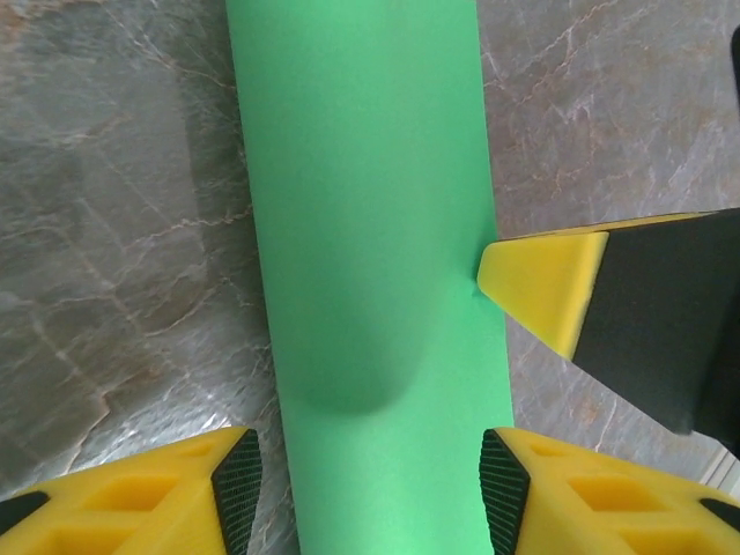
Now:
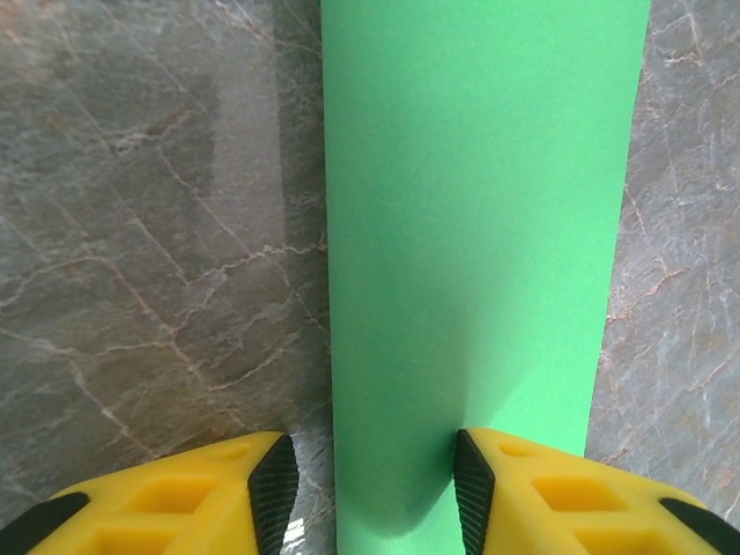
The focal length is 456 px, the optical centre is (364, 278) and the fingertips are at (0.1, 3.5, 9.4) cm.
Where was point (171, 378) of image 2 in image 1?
[113, 326]
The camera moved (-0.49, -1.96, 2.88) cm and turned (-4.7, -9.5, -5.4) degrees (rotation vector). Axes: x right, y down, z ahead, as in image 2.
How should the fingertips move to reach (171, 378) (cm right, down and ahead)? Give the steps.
Match in image 1: (113, 326)
Lens distortion: small
Without the rotation = (113, 326) rotated by (4.7, 9.5, 5.4) degrees = (203, 268)
Parallax in y = 268 - 378 = -110 px
Pixels from centre = 268 - 278 = -10 px
Depth = (focal length * move down - pixels from centre * move ahead) / parallax = (456 * (-1.96) - (-10) * 2.88) / (-110) = (-893.76 - (-28.8)) / (-110) = -864.96 / (-110) = 7.9 cm
Right of the camera = (x - centre x) * depth / focal length = (171 - 364) * 7.9 / 456 = -3.3 cm
Down from the camera = (y - centre y) * depth / focal length = (378 - 278) * 7.9 / 456 = 1.7 cm
From the fingertips = (right, down, depth) - fingertips = (-3.3, 1.7, 7.9) - (0.1, 3.5, 9.4) = (-3.4, -1.8, -1.5) cm
Between the fingers? no
